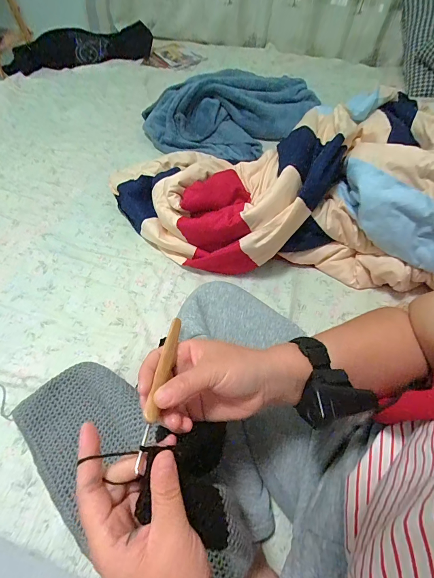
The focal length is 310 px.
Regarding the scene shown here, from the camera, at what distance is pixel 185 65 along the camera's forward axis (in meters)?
1.31

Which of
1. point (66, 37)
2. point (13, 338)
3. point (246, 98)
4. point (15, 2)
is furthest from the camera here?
point (15, 2)

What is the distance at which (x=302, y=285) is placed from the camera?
0.68 meters

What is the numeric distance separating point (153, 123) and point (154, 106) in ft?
0.23

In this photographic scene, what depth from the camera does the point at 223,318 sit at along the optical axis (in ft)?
1.50

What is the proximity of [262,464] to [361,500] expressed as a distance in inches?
6.69

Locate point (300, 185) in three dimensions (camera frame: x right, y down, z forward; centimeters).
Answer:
(16.1, -19.9, 60.2)

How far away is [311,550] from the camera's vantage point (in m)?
0.32

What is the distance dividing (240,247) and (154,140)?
1.839 feet

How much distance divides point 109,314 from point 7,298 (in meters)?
0.21

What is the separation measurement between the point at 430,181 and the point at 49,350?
71.0cm

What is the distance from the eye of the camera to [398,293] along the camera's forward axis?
65.5 centimetres

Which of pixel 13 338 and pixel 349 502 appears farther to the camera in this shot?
pixel 13 338

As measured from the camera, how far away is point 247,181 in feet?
2.13

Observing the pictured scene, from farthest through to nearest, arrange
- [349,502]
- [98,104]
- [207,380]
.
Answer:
[98,104]
[349,502]
[207,380]

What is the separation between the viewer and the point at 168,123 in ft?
3.10

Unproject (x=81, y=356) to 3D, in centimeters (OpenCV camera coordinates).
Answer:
(-24.3, 12.1, 55.9)

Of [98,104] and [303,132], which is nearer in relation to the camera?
[303,132]

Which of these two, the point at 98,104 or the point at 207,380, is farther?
the point at 98,104

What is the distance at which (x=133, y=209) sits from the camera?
73.7 centimetres

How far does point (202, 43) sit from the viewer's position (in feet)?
4.82

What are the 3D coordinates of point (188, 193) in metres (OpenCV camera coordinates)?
(-0.056, -0.187, 0.611)

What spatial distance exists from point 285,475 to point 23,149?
3.496ft
